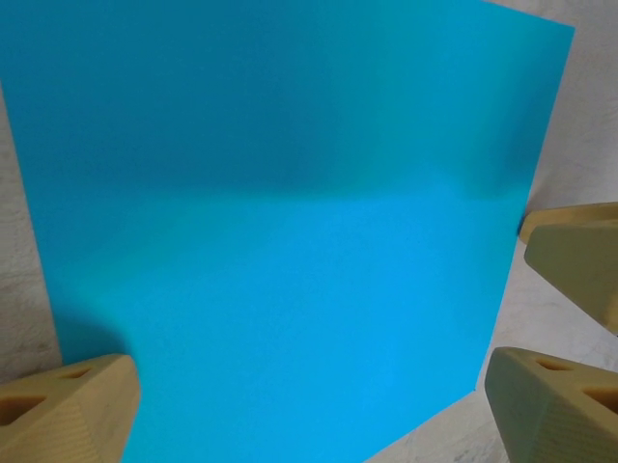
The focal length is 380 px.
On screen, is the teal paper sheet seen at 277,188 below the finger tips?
no
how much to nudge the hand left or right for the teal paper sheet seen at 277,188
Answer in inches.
left: 0.3 inches
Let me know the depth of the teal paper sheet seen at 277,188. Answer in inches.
~4.1 inches
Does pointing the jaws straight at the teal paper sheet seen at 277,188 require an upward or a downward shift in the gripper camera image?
up
